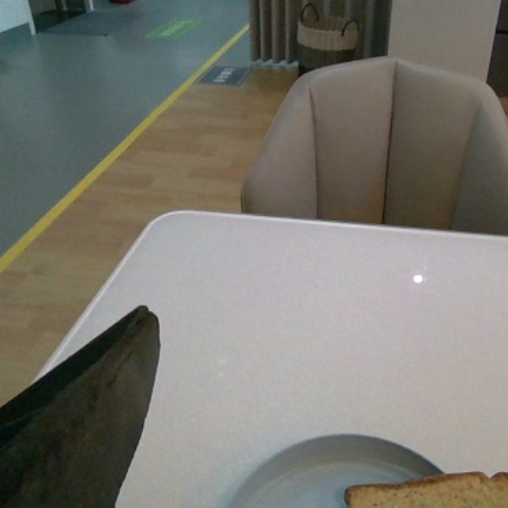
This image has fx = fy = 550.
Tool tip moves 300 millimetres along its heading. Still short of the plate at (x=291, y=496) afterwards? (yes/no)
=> no
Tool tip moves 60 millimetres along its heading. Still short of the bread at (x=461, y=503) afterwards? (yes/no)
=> yes
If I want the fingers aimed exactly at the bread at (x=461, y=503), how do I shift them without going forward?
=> Adjust 87 millimetres to the right and 312 millimetres down.
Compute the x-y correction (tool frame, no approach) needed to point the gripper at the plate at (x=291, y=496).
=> Shift 40 millimetres to the left and 352 millimetres down.
